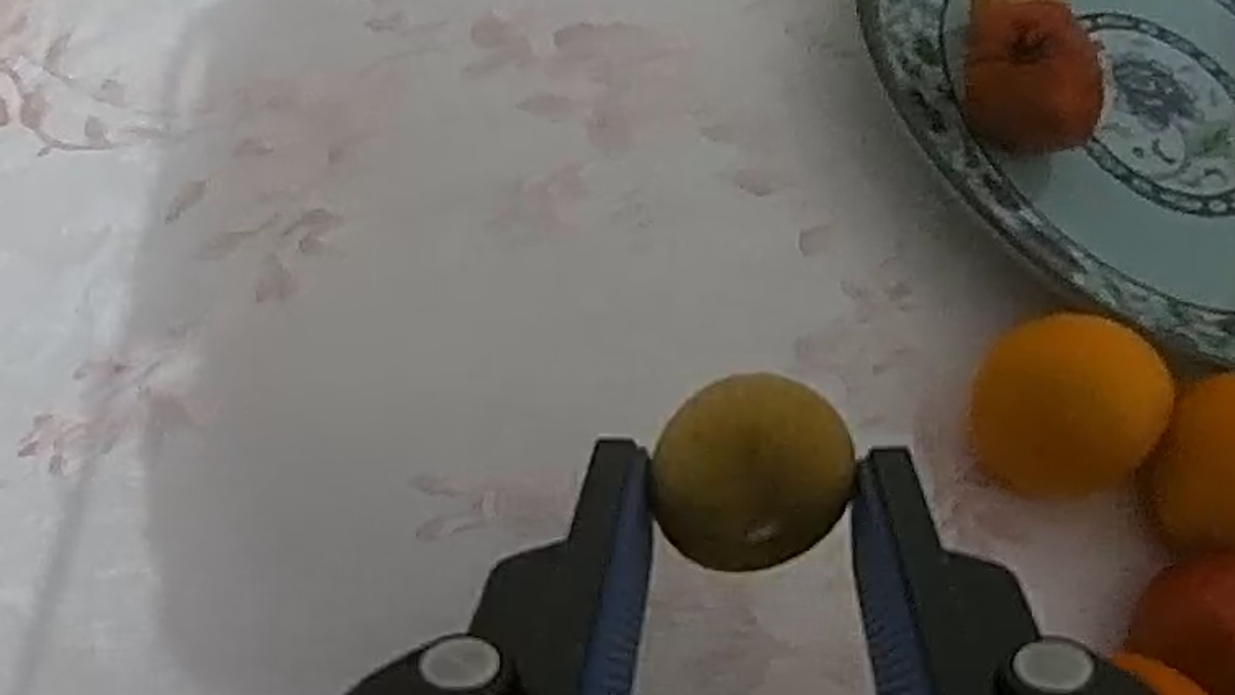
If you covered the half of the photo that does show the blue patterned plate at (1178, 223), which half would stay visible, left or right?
left
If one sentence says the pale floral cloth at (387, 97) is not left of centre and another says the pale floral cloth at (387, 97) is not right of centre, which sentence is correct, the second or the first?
the second
